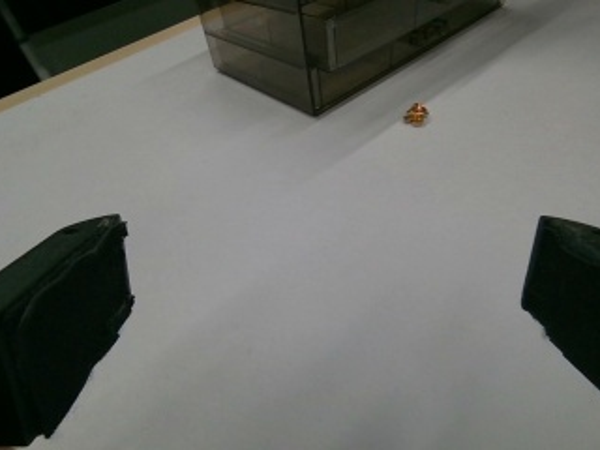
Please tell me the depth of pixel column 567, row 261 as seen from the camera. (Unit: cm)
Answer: 7.9 cm
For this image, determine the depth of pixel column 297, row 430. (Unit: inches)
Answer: 5.6 in
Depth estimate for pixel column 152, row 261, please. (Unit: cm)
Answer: 20.9 cm
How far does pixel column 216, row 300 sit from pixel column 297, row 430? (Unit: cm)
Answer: 6.9 cm
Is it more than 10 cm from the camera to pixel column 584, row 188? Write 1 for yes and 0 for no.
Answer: 1
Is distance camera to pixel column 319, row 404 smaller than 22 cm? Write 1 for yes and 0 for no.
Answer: 1
